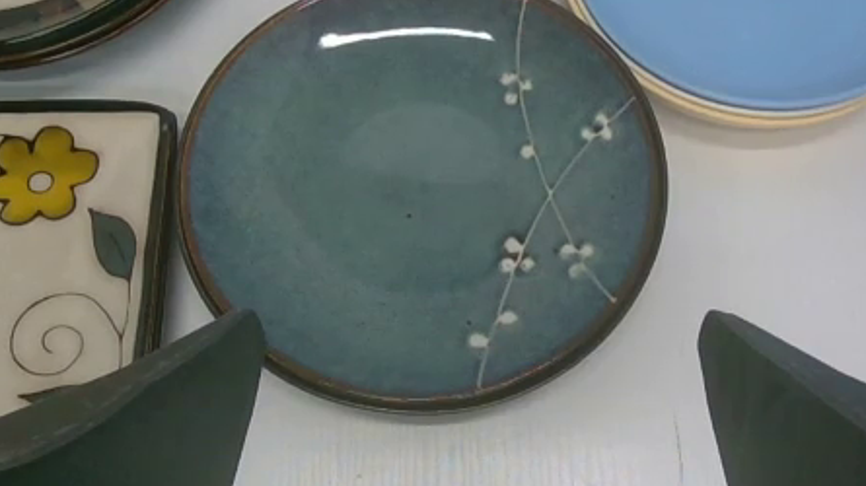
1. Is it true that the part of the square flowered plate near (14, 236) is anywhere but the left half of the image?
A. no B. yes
A
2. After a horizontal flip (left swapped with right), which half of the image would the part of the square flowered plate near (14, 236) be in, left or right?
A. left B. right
B
